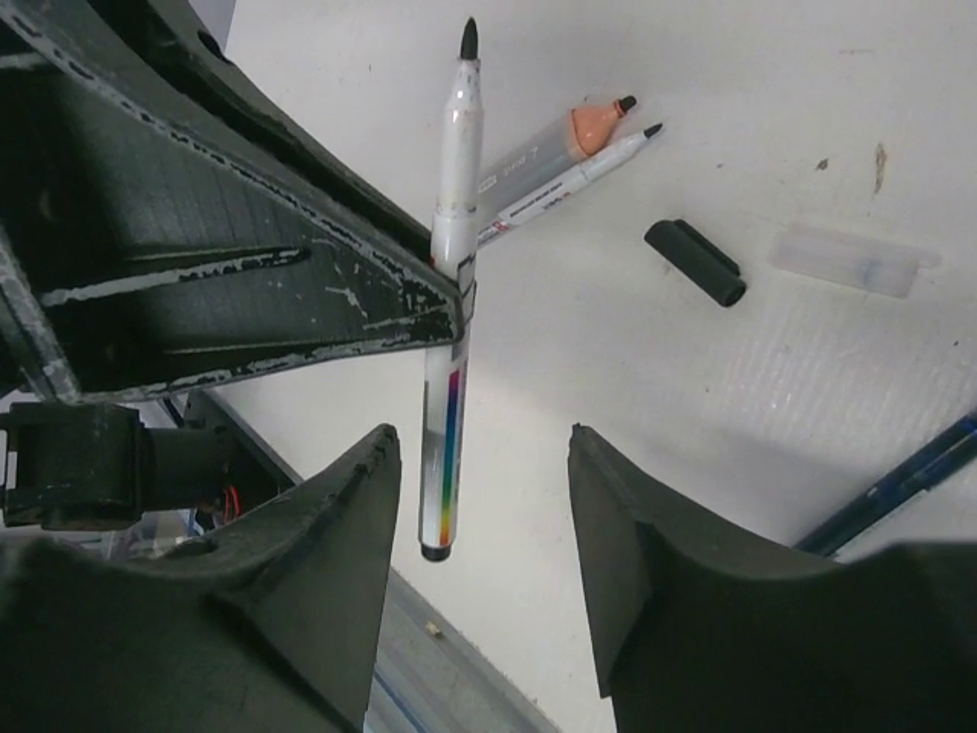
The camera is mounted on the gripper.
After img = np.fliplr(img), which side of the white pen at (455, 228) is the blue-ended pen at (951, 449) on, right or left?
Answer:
Left.
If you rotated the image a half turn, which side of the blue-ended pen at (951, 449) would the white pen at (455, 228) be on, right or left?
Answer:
Right.
